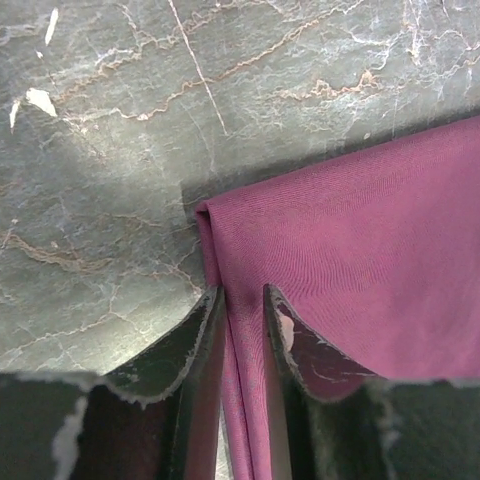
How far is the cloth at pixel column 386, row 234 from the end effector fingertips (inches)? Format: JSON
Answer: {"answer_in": 3.5}
